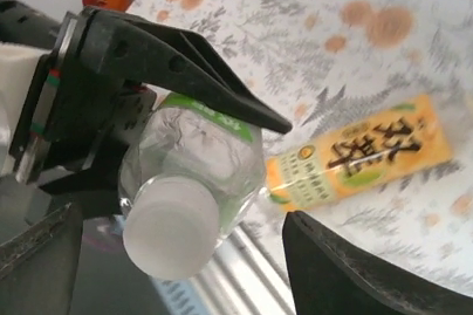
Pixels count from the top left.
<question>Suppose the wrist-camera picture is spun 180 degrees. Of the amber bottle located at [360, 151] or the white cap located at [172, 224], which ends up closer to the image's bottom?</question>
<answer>the amber bottle</answer>
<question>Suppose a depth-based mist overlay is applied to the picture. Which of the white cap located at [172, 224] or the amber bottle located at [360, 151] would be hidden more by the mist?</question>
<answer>the amber bottle</answer>
